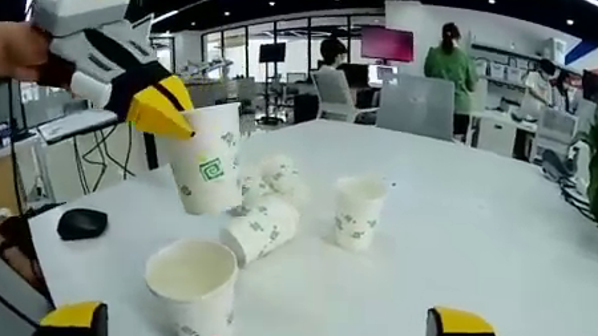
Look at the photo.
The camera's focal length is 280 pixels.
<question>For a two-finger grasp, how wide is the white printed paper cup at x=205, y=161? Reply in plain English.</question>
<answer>Side to side, the width of the white printed paper cup at x=205, y=161 is about 5.4cm.</answer>
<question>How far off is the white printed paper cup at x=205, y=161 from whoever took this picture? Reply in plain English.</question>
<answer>From the look of it, the white printed paper cup at x=205, y=161 is 20.6cm from the camera.</answer>
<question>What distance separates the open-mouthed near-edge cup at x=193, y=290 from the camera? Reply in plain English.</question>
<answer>From the viewpoint of this photo, the open-mouthed near-edge cup at x=193, y=290 is 18.6cm away.</answer>
